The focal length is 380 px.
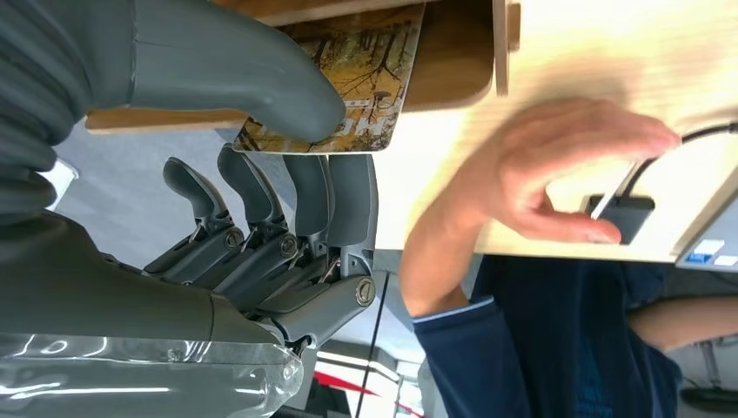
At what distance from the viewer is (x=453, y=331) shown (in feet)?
1.298

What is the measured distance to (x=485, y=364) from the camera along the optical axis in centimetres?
39.0

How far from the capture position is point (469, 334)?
39.3 cm

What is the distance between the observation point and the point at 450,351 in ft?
1.299

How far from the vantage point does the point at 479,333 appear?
0.394m

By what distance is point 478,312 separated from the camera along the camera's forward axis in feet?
1.304
